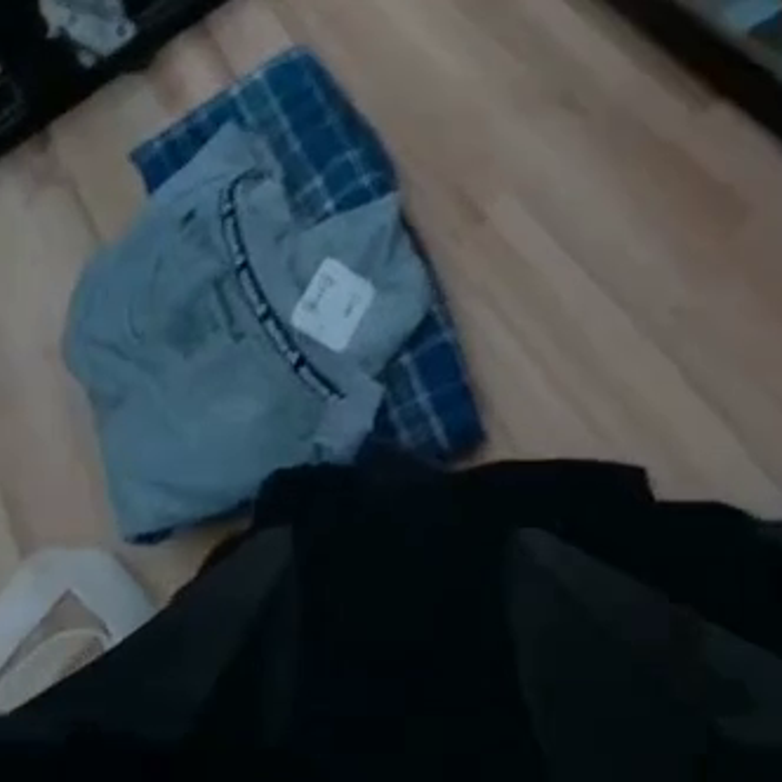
**The white label width?**
Around 3.6 cm.

**What distance is there between the plaid cloth at (290,104) and the white label at (338,297)?**
Around 13.7 cm.

**What's the distance from my viewpoint to the white label?**
Around 43.4 cm.

